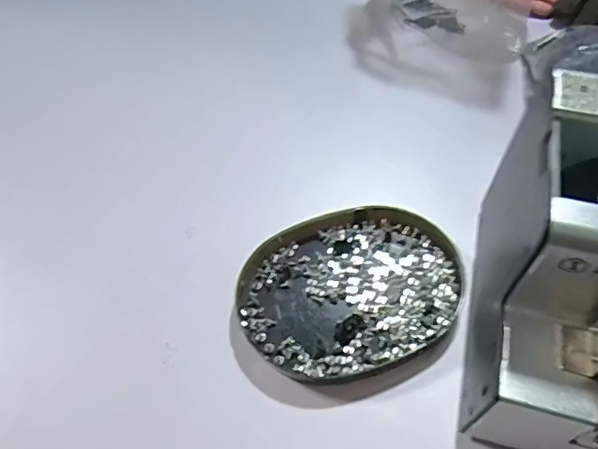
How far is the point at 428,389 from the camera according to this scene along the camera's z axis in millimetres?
331

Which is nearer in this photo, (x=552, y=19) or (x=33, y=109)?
(x=552, y=19)

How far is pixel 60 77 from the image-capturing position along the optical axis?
2.979ft

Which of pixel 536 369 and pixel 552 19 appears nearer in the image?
pixel 536 369

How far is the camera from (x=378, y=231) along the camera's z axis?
39.5 cm

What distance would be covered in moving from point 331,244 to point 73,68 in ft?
2.509

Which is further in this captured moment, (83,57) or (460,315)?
(83,57)

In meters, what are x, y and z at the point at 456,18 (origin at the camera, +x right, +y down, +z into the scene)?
(0.170, -0.223, 0.546)

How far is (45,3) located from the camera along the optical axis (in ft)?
2.684

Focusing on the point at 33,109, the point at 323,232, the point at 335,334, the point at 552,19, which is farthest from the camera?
the point at 33,109

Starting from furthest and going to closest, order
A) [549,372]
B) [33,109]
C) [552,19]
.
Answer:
[33,109] > [552,19] > [549,372]

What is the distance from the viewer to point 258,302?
0.364 m

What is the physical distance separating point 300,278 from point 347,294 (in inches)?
1.45

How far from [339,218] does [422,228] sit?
66 millimetres

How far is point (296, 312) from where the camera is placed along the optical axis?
0.361 metres

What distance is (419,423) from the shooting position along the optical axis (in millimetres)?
319

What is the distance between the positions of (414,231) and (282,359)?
0.469ft

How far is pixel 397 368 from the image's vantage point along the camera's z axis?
1.111 ft

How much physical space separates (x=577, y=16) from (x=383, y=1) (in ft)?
0.671

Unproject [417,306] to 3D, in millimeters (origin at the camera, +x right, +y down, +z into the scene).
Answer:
(84, 58, 361)

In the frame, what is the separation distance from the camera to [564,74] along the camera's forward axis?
285 millimetres

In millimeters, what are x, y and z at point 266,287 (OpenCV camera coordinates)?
(-24, 47, 372)

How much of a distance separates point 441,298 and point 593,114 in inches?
6.12
